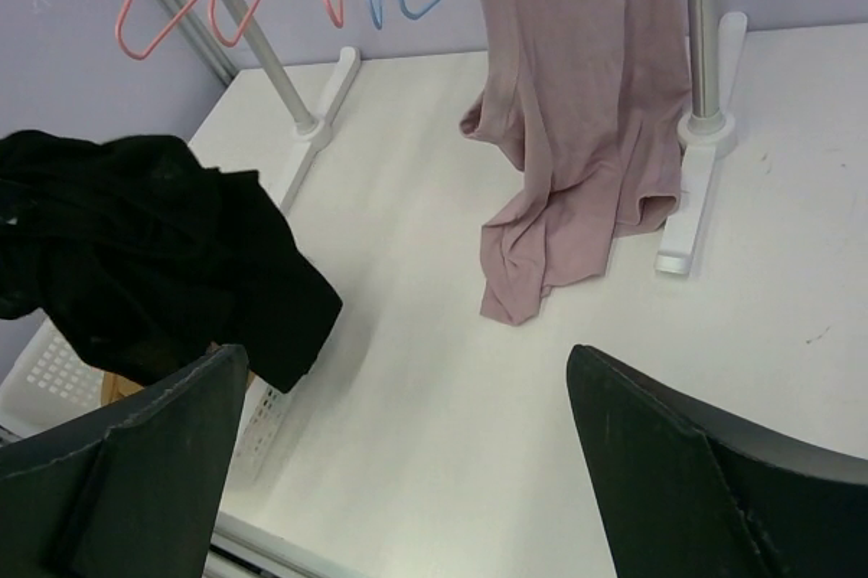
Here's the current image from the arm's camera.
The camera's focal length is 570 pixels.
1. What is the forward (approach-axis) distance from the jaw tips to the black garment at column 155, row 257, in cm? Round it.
18 cm
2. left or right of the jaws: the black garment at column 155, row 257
Left
